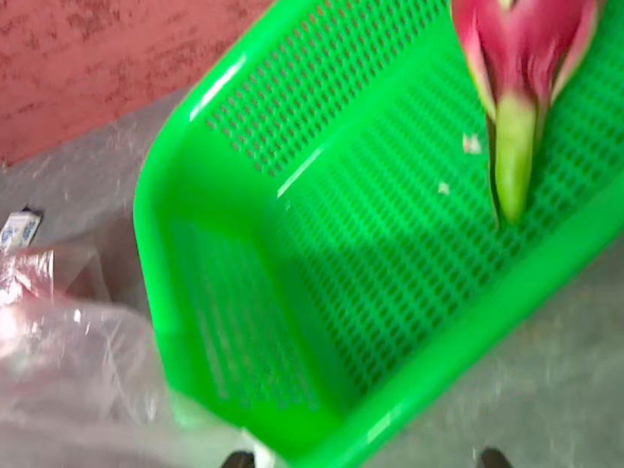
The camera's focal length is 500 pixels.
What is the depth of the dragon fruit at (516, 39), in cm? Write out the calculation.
Real span ≈ 7.4 cm
Endpoints: (453, 21), (583, 58)
Apparent span = √((583 - 453)² + (58 - 21)²) = 135 px
Depth = focal length · real span / apparent span = 500 · 7.4 / 135 = 27.4 cm
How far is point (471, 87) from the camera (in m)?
0.355
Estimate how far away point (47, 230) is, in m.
0.597
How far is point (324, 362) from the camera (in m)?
0.315
